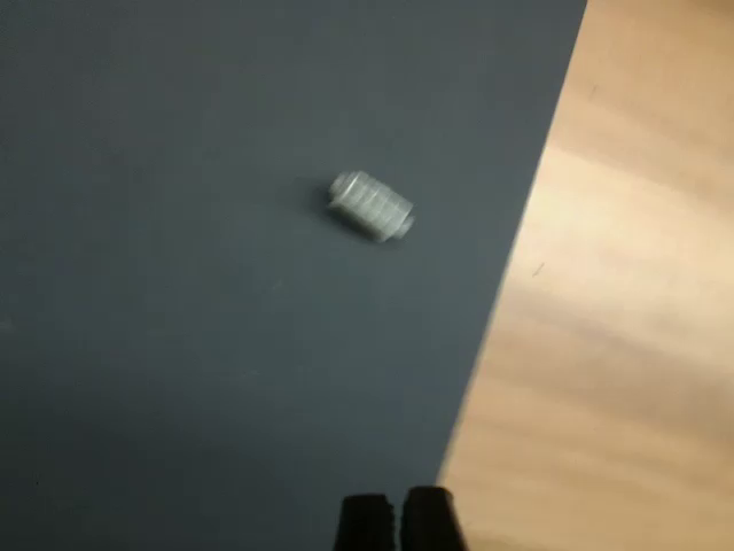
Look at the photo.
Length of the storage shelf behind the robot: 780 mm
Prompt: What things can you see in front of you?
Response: I can see a small pale ribbed block, a dark grey flat surface, a light wooden surface and two black gripper tips.

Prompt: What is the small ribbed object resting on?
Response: The dark grey surface

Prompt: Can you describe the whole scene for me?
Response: A small, pale grey ribbed piece lies by itself on a dark grey flat surface. Light wood with visible grain fills the right side, and two black gripper tips show at the bottom edge. The picture is slightly blurry.

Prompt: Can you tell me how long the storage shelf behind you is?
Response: The storage shelf behind me is 780 mm long.

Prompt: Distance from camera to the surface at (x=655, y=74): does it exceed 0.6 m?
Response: No

